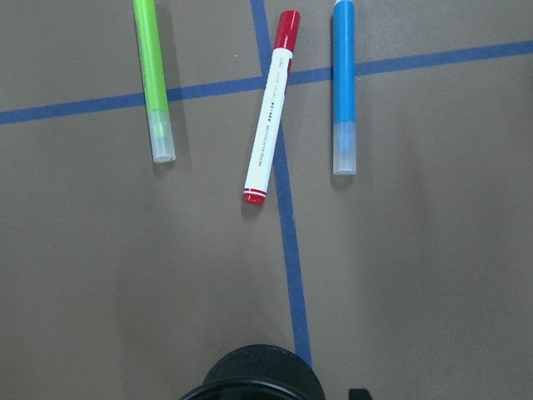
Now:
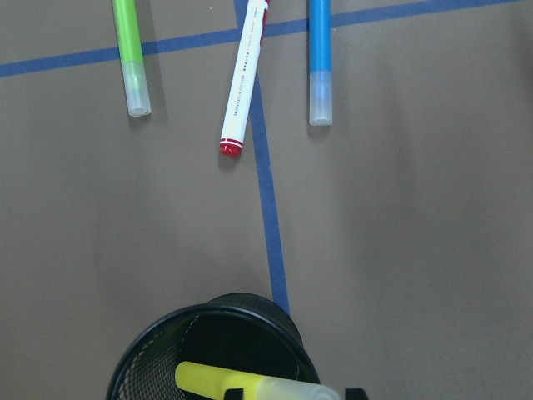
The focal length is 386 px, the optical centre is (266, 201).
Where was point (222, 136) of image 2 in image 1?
[246, 185]
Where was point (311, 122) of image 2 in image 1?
[335, 173]
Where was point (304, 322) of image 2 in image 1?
[326, 376]
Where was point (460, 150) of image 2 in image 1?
[485, 202]
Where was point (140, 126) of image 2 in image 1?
[164, 172]
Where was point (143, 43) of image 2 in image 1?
[168, 90]
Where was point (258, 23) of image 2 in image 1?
[283, 73]
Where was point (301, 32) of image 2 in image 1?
[324, 80]
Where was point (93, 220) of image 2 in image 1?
[117, 266]
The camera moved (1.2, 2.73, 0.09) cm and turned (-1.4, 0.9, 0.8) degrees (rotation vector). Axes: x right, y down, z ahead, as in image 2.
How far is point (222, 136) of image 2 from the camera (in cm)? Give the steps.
In image 1: (246, 185)
Lens distortion: small
Without the rotation = (246, 185) rotated by (1.4, -0.9, -0.8) degrees = (240, 176)
Parallax in y = 176 − 136 = 40 px
Pixels from centre = 176 − 201 = -25 px
Depth = (focal length × move down − pixels from centre × move ahead) / parallax = (386 × 2.73 − (-25) × 0.09) / 40 = (1053.78 − (-2.25)) / 40 = 1056.03 / 40 = 26.4 cm
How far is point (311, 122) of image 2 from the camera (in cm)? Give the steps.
In image 1: (335, 173)
Lens distortion: small
Without the rotation = (335, 173) rotated by (1.4, -0.9, -0.8) degrees = (328, 163)
Parallax in y = 163 − 122 = 41 px
Pixels from centre = 163 − 201 = -38 px
Depth = (focal length × move down − pixels from centre × move ahead) / parallax = (386 × 2.73 − (-38) × 0.09) / 41 = (1053.78 − (-3.42)) / 41 = 1057.2 / 41 = 25.8 cm
